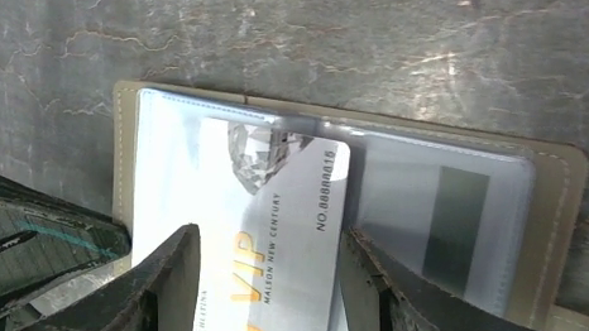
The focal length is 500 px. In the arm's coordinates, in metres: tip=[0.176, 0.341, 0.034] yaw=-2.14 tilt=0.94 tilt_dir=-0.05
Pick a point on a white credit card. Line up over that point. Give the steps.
White credit card: at (259, 185)
Spot straight below the gripper: (296, 229)
Offset right in the image ≈ -0.014 m
Offset up in the image ≈ 0.014 m
Image right, in the arm's axes = (cos(yaw), sin(yaw)) = (cos(-2.14), sin(-2.14)) = (-0.539, -0.842)
Image up, in the arm's axes = (-sin(yaw), cos(yaw)) = (0.842, -0.539)
Move = offset right × image right + offset up × image up = -0.014 × (-0.539, -0.842) + 0.014 × (0.842, -0.539) = (0.019, 0.004) m
Target = tip + move = (0.176, 0.341) + (0.019, 0.004) = (0.195, 0.345) m
Distance to move = √(0.019² + 0.004²) = 0.019 m
Lined up before moving (within 0.02 m)? 0.019 < 0.02, so yes
